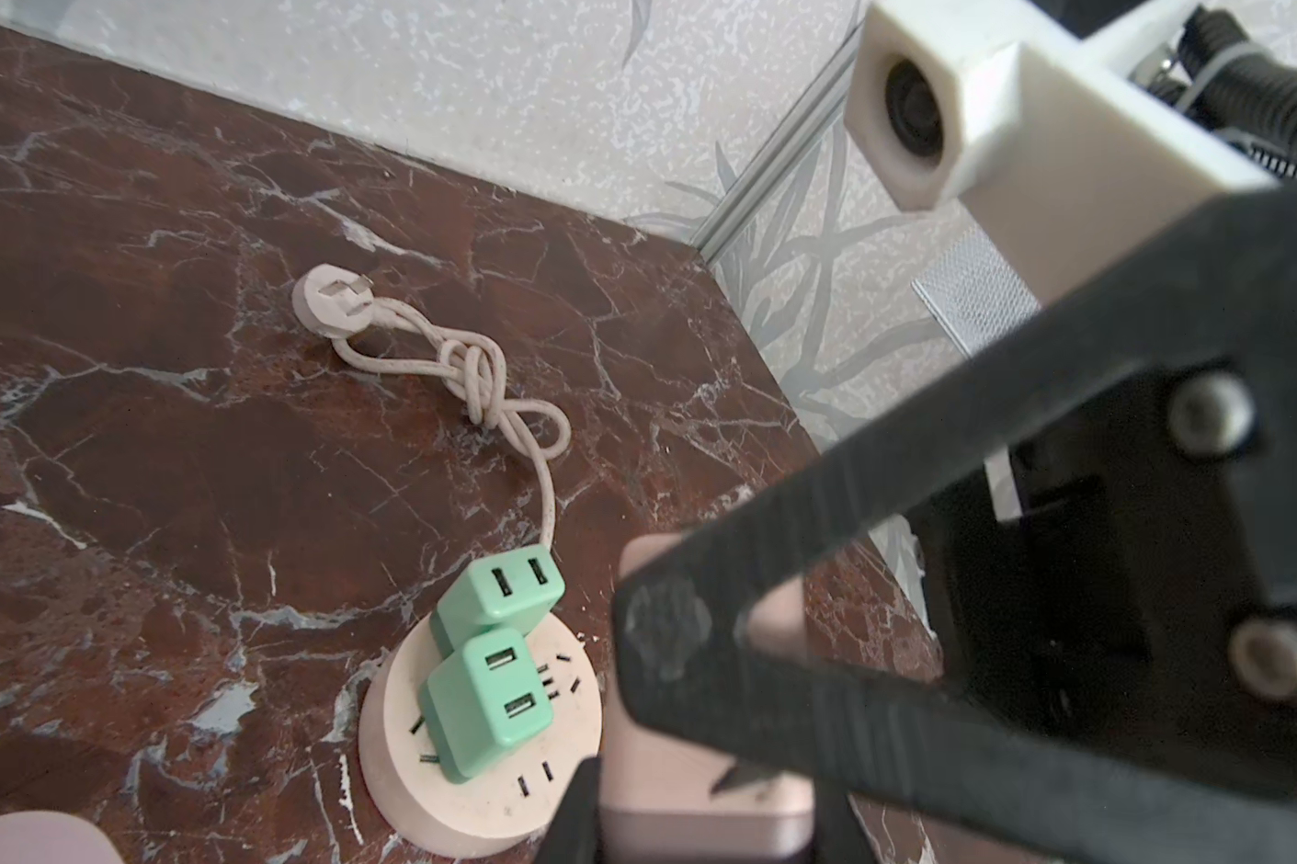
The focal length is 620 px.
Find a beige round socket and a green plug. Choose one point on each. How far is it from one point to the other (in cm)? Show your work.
Beige round socket: at (471, 819), depth ≈ 24.4 cm
Green plug: at (483, 704), depth ≈ 22.6 cm
Gap across the image ≈ 5.1 cm
Depth gap = 24.4 − 22.6 = 1.8 cm
Distance = √(gap across the image² + depth gap²) = √(5.1² + 1.8²) = 5.4 cm
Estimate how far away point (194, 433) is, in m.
0.28
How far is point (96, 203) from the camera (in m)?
0.31
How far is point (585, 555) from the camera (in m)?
0.39
